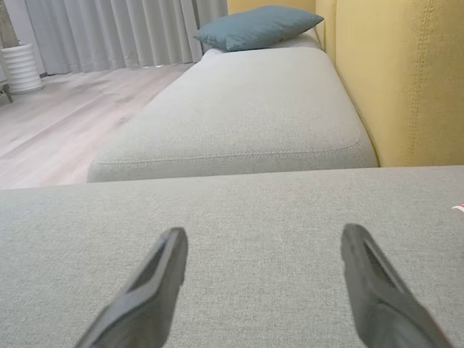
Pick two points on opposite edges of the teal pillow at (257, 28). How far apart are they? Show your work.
Physical size ~ 52.8 cm
Edges: (203, 43), (314, 13)
Apparent size = sqrt((314 - 203)**2 + (43 - 13)**2) = 115 px
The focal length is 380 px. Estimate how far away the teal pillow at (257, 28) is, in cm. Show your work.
Depth = focal length * physical size / apparent size = 380 * 52.8 / 115 = 174.5 cm
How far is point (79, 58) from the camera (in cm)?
379.2
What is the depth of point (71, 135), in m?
2.018
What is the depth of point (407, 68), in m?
0.568
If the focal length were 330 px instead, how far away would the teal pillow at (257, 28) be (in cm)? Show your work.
Depth = focal length * physical size / apparent size = 330 * 52.8 / 115 = 151.5 cm
